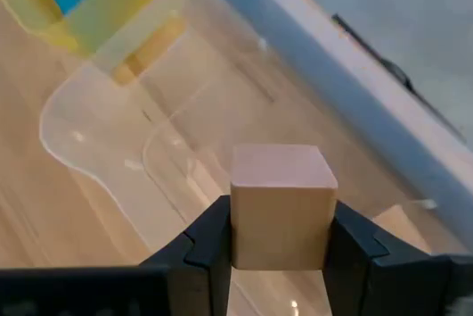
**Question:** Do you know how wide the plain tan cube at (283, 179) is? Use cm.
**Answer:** 2.9 centimetres

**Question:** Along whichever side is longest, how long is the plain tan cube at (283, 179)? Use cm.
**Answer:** 4.3 centimetres

